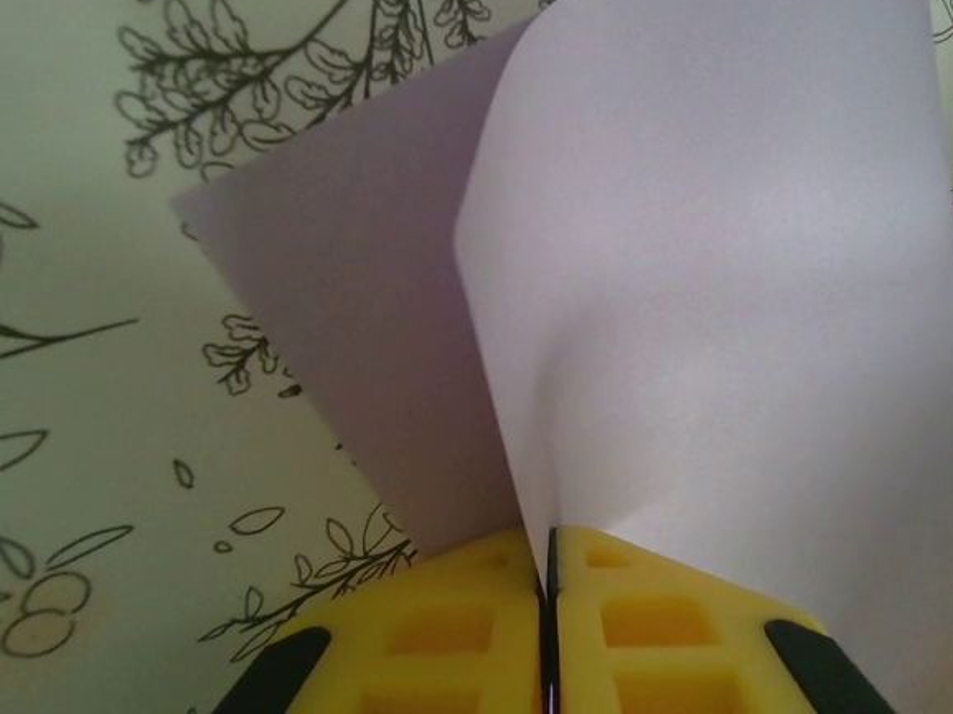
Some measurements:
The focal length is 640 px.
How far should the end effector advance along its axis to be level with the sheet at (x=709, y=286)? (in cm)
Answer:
2.1 cm
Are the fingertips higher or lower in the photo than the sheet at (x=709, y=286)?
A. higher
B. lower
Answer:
B
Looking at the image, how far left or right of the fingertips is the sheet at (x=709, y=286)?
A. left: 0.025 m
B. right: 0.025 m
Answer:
B
